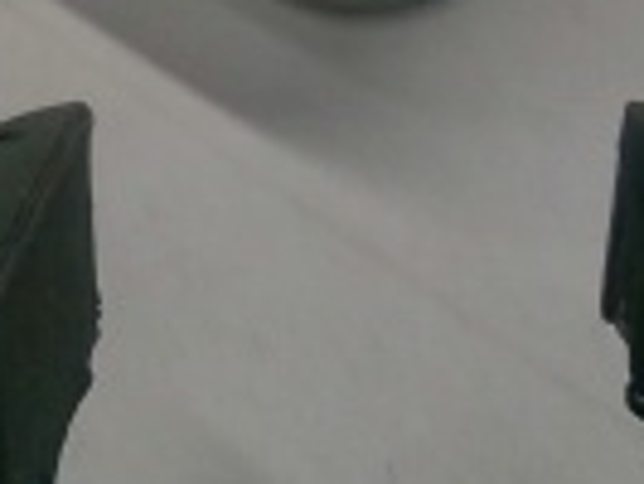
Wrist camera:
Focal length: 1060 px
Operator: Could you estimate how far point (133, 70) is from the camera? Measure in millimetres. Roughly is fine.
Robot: approximately 211mm
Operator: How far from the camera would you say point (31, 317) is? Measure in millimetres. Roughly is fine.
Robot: approximately 80mm
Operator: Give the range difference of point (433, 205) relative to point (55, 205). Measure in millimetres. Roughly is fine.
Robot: approximately 111mm
